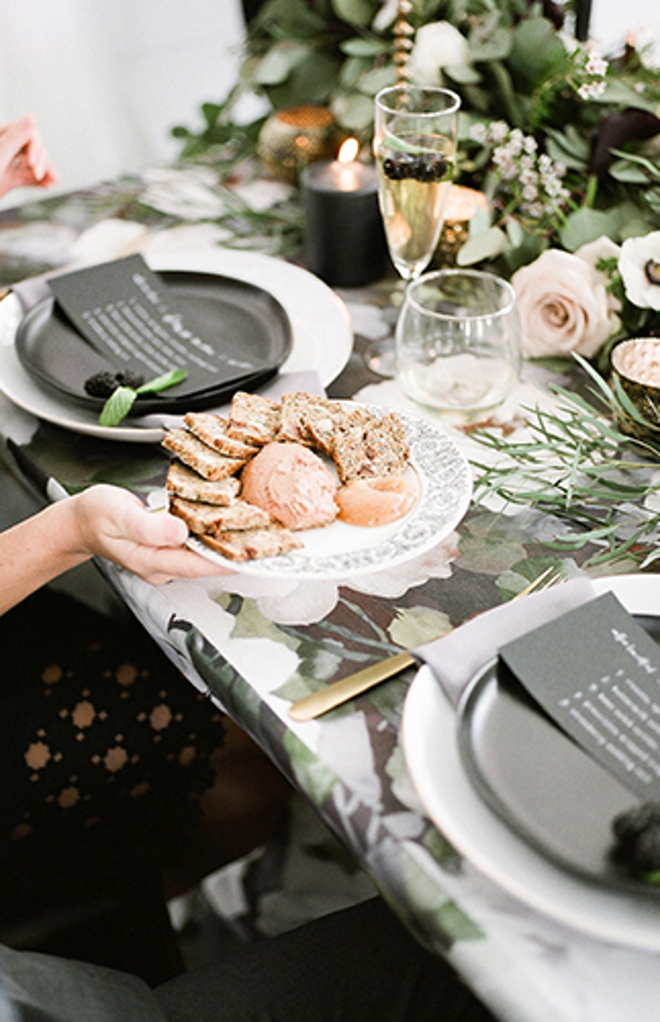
I'm about to grab the menu card located at (144, 323). How wide is it?
Answer: roughly 7.6 cm
I'm curious how wide the champagne flute is.
Answer: I'd estimate 5.7 cm.
Which is closer to the camera if you compare the white dinner plate located at (381, 540) and the black salad plate located at (201, 307)?
Answer: The white dinner plate is closer to the camera.
Which object has the greater depth, the champagne flute or the grey napkin located at (497, 634)?
Answer: The champagne flute is deeper.
Who is nearer to the camera, the gold fork or the menu card located at (144, 323)?
Answer: The gold fork, it seems.
Estimate the actual length of the champagne flute.
Answer: It's about 23.0 cm long.
What's the real length of the gold fork, longest dimension?
Answer: I make the gold fork about 17.7 cm.
